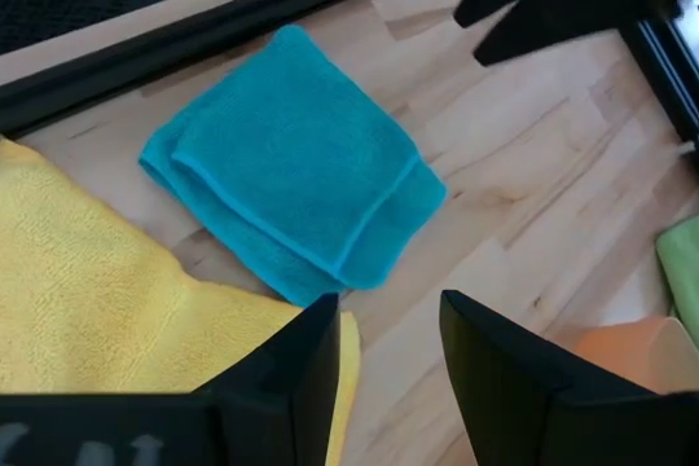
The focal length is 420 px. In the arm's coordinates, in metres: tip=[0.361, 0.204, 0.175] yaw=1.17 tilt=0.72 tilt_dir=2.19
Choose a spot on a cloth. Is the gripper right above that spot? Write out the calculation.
Cloth: pixel (284, 157)
Going straight down, the gripper lands at: (252, 330)
Offset right in the image ≈ 0.010 m
Offset up in the image ≈ 0.110 m
Image right, in the arm's axes = (cos(yaw), sin(yaw)) = (cos(1.17), sin(1.17)) = (0.390, 0.921)
Image up, in the arm's axes = (-sin(yaw), cos(yaw)) = (-0.921, 0.390)
Move = offset right × image right + offset up × image up = 0.010 × (0.390, 0.921) + 0.110 × (-0.921, 0.390) = (-0.097, 0.052) m
New position = tip + move = (0.361, 0.204) + (-0.097, 0.052) = (0.264, 0.256) m
Distance to move = √((-0.097)² + 0.052²) = 0.110 m
Lined up (within 0.02 m)? 0.110 ≥ 0.02, so no
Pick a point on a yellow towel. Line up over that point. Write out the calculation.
Yellow towel: pixel (74, 312)
Going straight down, the gripper lands at: (252, 330)
Offset right in the image ≈ -0.098 m
Offset up in the image ≈ 0.008 m
Image right, in the arm's axes = (cos(yaw), sin(yaw)) = (cos(1.17), sin(1.17)) = (0.390, 0.921)
Image up, in the arm's axes = (-sin(yaw), cos(yaw)) = (-0.921, 0.390)
Move = offset right × image right + offset up × image up = -0.098 × (0.390, 0.921) + 0.008 × (-0.921, 0.390) = (-0.046, -0.087) m
New position = tip + move = (0.361, 0.204) + (-0.046, -0.087) = (0.315, 0.117) m
Distance to move = √((-0.046)² + (-0.087)²) = 0.098 m
Lined up before moving (within 0.02 m)? 0.098 ≥ 0.02, so no
